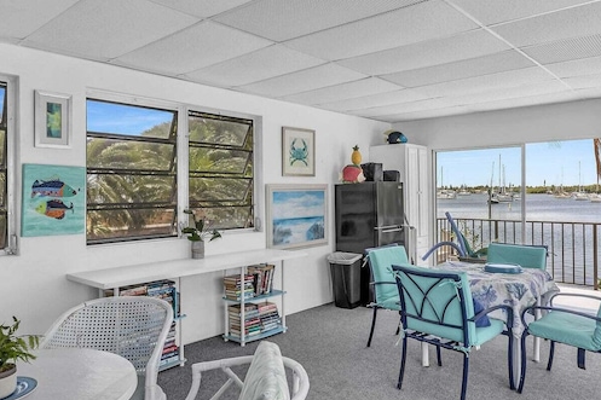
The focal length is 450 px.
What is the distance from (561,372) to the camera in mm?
3548

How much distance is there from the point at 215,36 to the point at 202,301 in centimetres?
256

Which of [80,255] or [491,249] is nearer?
[80,255]

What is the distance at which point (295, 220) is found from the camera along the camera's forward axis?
5.42 m

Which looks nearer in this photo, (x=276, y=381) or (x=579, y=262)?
(x=276, y=381)

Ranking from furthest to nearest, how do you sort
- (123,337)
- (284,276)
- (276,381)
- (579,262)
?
1. (579,262)
2. (284,276)
3. (123,337)
4. (276,381)

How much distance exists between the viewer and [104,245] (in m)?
3.78

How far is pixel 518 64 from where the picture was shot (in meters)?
3.72

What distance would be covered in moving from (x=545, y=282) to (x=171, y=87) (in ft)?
12.2

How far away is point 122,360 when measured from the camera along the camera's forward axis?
6.34 feet

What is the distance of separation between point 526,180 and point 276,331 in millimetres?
3735

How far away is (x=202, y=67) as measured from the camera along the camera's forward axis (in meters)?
3.79

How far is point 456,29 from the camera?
2.92 metres

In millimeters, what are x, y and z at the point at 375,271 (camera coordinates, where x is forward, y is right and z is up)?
(4158, 693, -657)

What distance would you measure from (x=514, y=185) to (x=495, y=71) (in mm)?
2605

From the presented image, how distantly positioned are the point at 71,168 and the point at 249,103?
6.51ft

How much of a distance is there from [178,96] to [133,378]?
3.05 metres

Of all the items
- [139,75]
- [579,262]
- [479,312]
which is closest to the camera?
[479,312]

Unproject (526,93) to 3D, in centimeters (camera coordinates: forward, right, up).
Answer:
(486, 248, 117)

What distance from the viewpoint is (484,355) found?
3.94m

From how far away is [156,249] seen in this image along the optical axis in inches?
162

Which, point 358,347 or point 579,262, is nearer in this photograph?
point 358,347

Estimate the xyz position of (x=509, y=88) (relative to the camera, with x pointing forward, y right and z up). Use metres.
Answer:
(4.62, 2.18, 1.16)
